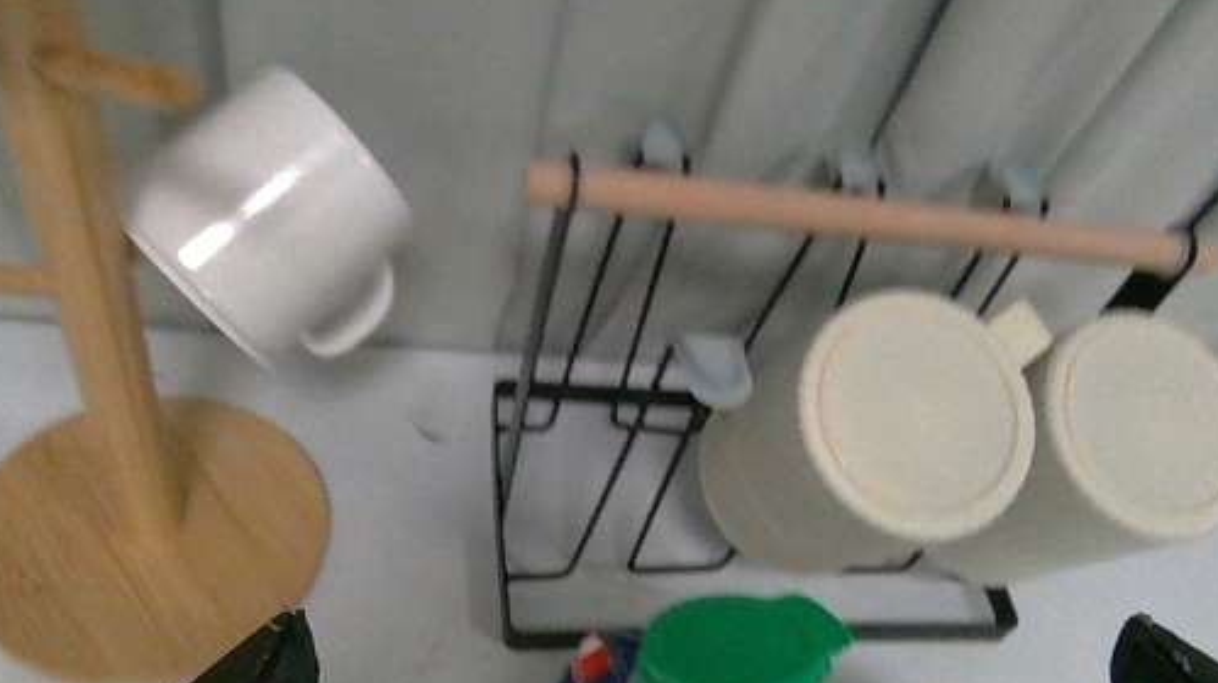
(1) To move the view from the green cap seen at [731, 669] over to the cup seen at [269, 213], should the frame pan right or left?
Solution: left
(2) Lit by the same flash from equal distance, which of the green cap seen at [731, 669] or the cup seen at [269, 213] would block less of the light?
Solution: the green cap
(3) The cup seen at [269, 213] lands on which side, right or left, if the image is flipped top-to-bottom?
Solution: left
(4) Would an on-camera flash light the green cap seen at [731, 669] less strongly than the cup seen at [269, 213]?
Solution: no
